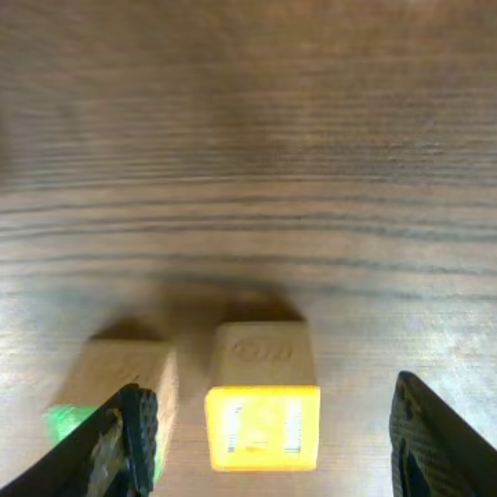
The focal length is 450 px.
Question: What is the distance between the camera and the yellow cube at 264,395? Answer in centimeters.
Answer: 12.3

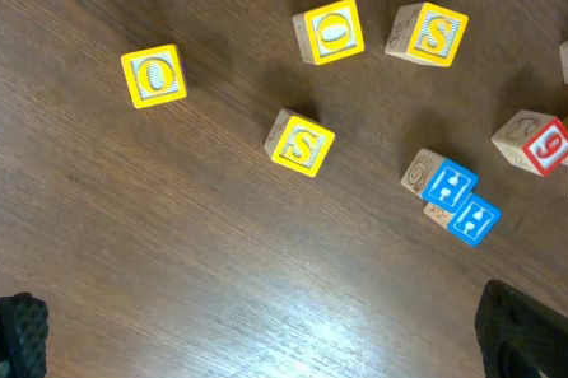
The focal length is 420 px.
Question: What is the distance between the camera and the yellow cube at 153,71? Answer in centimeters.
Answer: 22.9

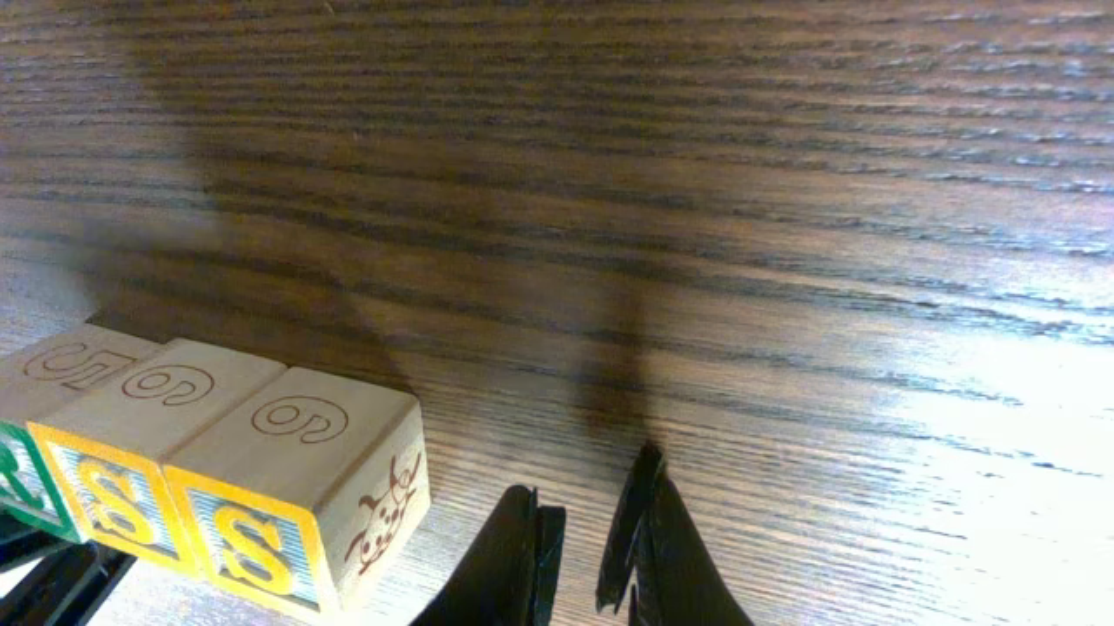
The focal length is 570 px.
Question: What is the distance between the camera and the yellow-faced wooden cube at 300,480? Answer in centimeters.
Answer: 9.1

